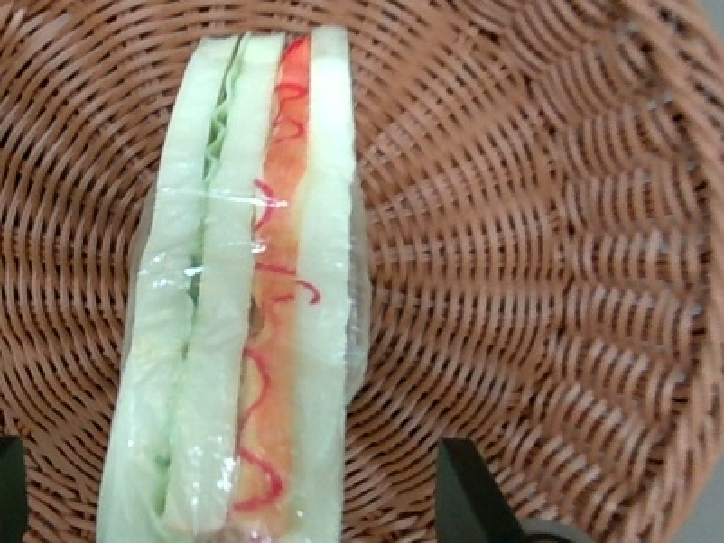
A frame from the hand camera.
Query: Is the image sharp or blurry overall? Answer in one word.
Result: Blurry
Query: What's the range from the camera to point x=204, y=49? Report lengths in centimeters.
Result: Approx. 19.9 cm.
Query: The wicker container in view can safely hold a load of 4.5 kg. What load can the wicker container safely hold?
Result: The wicker container can safely hold 4.5 kg.
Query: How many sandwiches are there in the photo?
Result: There is one sandwich.
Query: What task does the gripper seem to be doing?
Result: Picking or placing a sandwich
